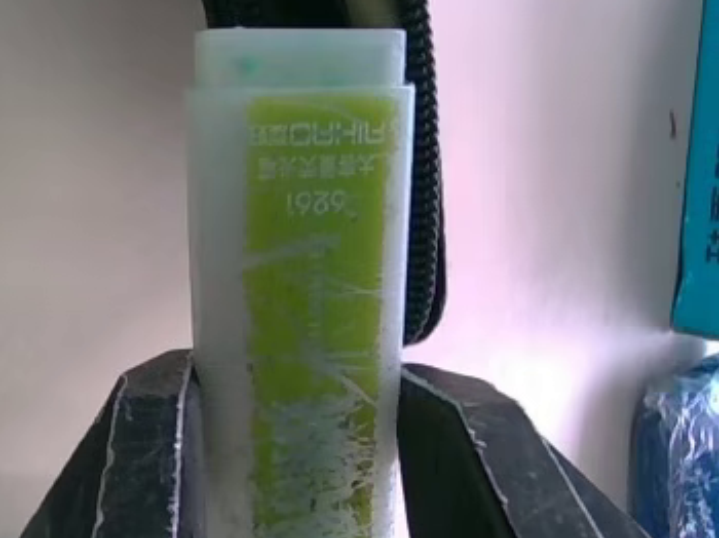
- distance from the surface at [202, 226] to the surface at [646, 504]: 30.4 cm
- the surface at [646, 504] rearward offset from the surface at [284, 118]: 25.9 cm
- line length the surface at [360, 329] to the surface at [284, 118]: 2.5 cm
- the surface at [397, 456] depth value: 9.9 cm
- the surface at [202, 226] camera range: 8.8 cm
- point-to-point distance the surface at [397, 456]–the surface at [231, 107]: 4.6 cm
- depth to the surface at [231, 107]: 8.4 cm
